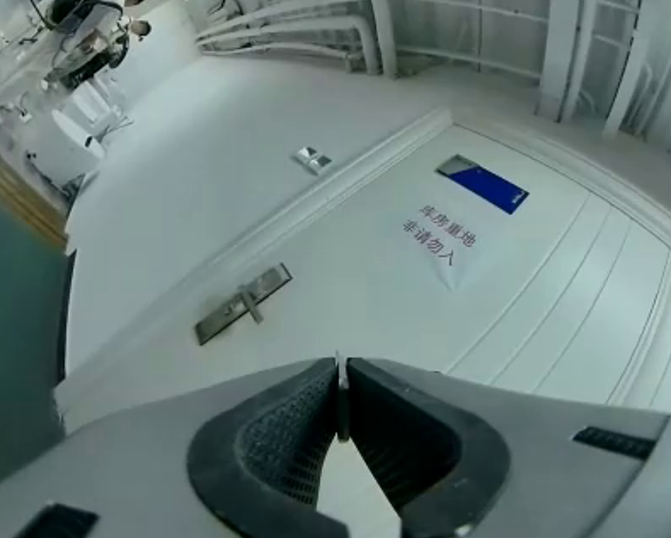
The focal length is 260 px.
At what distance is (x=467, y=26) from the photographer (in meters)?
0.903

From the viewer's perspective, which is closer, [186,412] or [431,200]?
[186,412]

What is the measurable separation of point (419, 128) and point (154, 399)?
1.311m

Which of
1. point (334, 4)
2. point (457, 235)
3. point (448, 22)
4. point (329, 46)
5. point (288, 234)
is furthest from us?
point (329, 46)

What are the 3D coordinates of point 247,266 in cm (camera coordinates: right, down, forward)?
(-27.9, -0.5, 79.8)

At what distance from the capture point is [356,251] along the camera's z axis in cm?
72.0

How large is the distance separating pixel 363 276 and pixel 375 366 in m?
0.580

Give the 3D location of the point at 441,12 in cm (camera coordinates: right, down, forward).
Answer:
(59.6, -139.0, 94.6)

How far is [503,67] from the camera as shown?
802 millimetres

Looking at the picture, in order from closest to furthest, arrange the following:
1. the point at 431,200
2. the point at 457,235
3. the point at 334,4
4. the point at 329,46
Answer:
the point at 457,235, the point at 431,200, the point at 334,4, the point at 329,46

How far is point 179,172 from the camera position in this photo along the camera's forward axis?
4.208ft

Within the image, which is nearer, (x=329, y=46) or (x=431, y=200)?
(x=431, y=200)

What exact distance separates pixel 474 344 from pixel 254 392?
56.3 centimetres

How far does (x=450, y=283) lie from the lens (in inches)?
23.70

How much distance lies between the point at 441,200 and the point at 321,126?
71.8 centimetres

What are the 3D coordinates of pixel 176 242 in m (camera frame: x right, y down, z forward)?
(-0.653, -0.096, 0.957)

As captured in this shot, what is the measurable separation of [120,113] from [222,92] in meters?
1.808

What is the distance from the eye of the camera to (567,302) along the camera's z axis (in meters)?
0.489

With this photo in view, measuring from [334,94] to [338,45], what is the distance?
0.636 m

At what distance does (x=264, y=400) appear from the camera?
7.8 centimetres

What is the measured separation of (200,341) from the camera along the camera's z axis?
70.8 cm

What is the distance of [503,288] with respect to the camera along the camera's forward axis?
55.6cm

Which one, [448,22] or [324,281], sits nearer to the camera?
[324,281]
